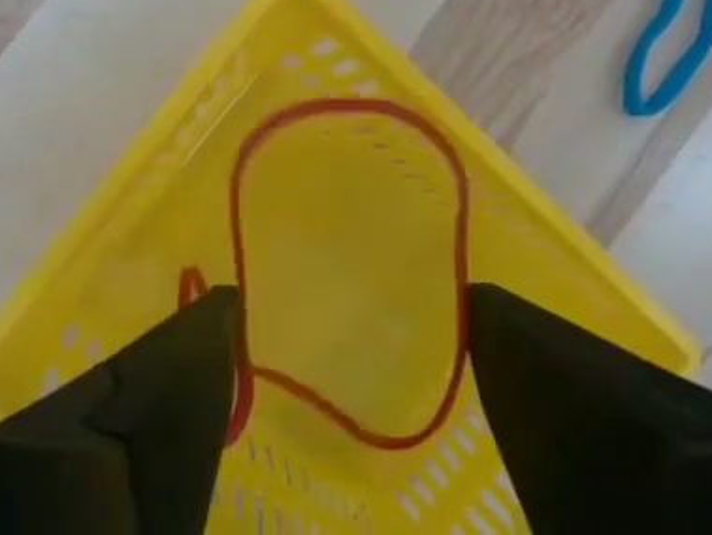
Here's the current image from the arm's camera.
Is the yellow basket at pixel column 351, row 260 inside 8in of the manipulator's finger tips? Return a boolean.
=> true
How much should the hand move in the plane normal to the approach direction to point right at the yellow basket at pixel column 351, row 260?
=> right: 0.2in / down: 1.1in
